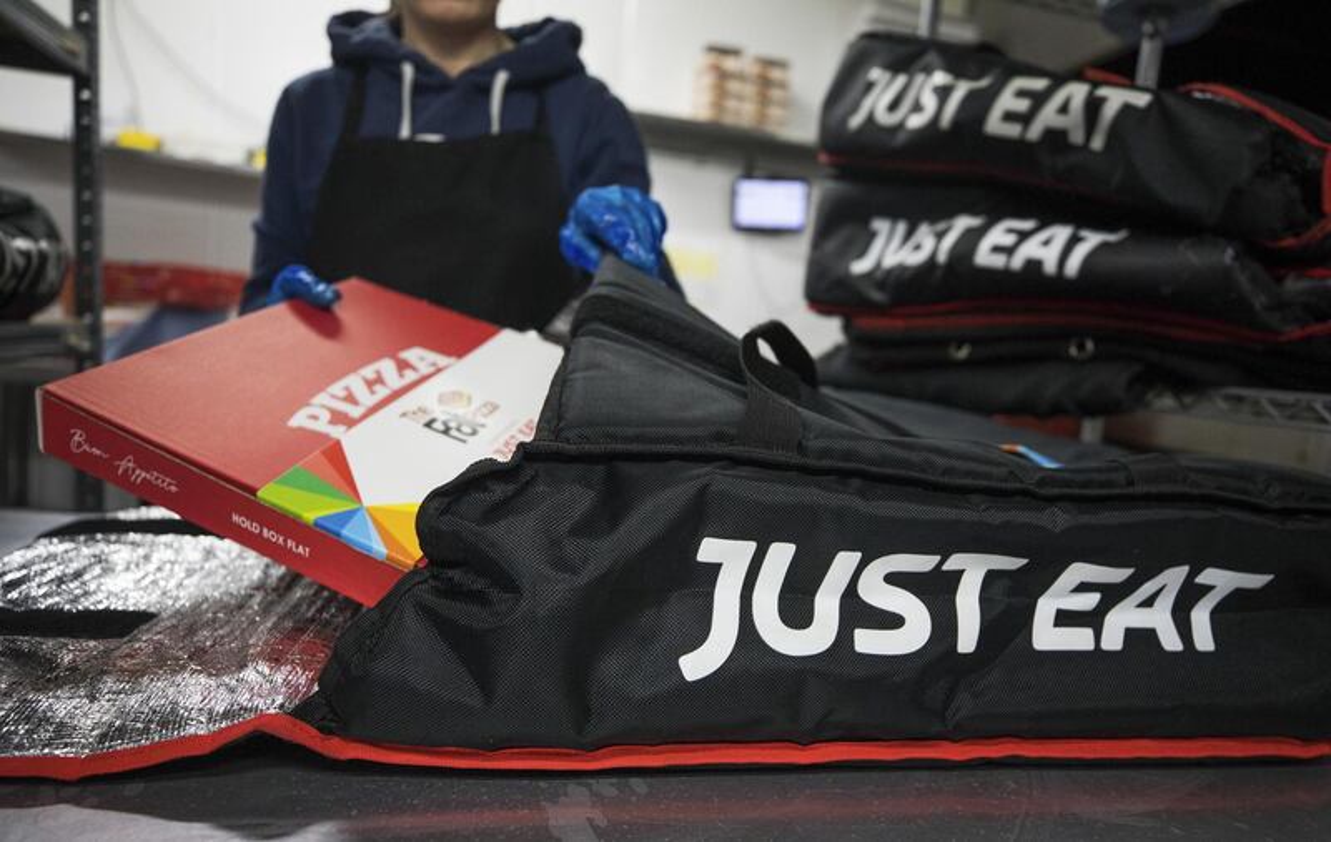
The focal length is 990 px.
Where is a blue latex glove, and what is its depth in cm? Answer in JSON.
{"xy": [614, 228], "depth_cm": 94.7}
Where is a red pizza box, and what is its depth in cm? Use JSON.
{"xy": [306, 425], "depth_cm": 66.9}
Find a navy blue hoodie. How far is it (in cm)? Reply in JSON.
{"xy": [435, 112], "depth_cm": 117.3}
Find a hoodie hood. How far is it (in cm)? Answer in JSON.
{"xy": [518, 62], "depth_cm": 116.4}
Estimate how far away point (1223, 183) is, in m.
0.861
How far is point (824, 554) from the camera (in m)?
0.576
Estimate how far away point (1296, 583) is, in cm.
63.7
